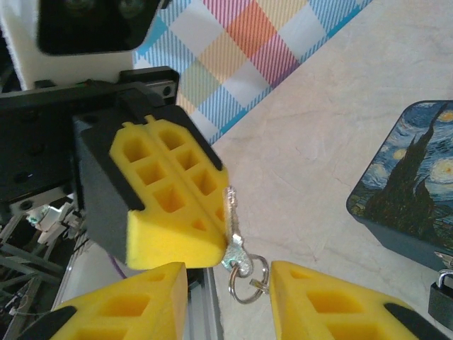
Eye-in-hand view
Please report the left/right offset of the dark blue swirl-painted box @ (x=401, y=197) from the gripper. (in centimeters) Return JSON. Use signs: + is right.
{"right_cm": 14.0}
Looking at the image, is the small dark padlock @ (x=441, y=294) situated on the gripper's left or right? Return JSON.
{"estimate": "right"}
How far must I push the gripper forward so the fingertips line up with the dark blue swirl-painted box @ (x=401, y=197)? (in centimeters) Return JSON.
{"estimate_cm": 12.0}
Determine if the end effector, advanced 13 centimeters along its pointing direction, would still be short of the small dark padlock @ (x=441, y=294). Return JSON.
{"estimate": false}
